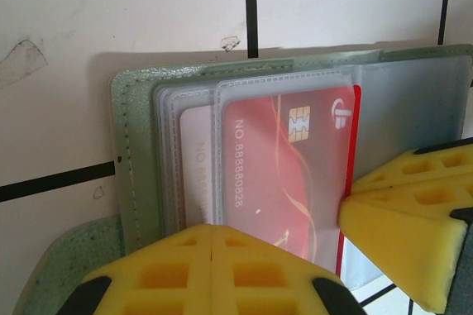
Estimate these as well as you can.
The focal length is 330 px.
If this photo were rotated 90 degrees counterclockwise, would the pale whitish card at <196, 119> end up above or below the red chip card at <289, 142>? -> below
Would sliding the pale whitish card at <196, 119> a little rightward in the image bring it nearer to the red chip card at <289, 142>? -> yes
